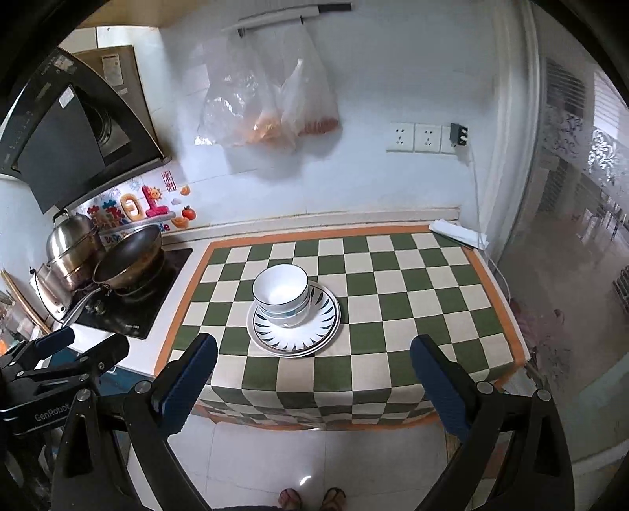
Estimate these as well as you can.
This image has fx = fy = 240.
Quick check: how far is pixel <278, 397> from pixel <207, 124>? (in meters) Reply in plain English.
I'd say 0.633 metres.
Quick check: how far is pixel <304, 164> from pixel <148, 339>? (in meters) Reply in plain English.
I'd say 0.679 metres.
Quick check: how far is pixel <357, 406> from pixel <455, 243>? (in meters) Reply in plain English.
I'd say 0.552 metres.
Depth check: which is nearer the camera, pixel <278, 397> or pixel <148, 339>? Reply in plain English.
Pixel <278, 397>, by the look of it.
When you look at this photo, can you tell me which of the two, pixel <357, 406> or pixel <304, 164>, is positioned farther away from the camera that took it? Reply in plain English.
Probably pixel <304, 164>.
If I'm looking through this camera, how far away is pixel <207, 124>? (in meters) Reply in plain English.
It's 0.476 metres away.
